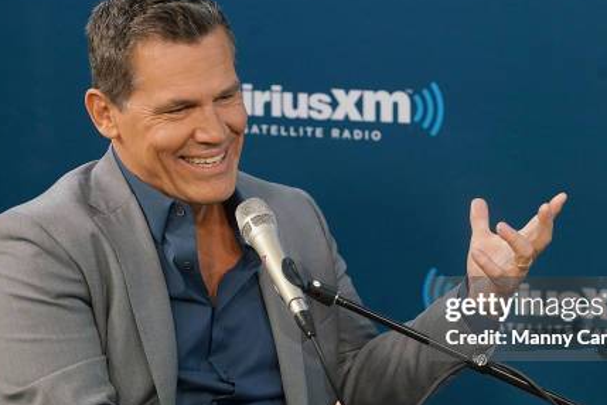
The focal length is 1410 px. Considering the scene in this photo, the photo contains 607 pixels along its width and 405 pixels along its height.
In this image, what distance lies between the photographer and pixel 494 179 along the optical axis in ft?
12.2

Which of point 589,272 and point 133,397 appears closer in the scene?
point 133,397

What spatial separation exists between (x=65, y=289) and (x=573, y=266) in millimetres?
1548

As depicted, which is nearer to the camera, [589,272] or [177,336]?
[177,336]

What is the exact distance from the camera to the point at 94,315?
2.74 meters

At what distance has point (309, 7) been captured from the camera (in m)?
3.81

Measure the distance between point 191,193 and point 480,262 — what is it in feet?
1.98

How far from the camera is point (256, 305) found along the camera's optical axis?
294 centimetres

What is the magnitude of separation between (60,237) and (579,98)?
1.52 meters

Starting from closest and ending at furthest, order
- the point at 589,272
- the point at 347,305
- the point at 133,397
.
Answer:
the point at 347,305, the point at 133,397, the point at 589,272

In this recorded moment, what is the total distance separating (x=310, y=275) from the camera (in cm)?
301

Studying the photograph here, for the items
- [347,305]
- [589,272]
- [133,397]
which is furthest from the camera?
[589,272]

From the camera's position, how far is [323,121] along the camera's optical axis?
12.6 feet

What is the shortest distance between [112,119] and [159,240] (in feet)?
0.86

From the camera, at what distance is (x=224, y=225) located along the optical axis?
2.98 meters

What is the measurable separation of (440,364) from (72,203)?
815 mm

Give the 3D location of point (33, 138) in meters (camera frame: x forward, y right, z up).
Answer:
(4.09, -0.78, 0.19)

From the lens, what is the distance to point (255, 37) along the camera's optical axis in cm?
386

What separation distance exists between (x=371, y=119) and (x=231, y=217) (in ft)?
3.01

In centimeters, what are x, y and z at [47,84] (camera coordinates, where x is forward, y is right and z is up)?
(406, -73, 34)

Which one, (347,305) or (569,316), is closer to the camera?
(347,305)

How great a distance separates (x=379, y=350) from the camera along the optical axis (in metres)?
3.01

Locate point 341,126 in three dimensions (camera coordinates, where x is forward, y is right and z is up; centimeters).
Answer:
(383, 10, 21)
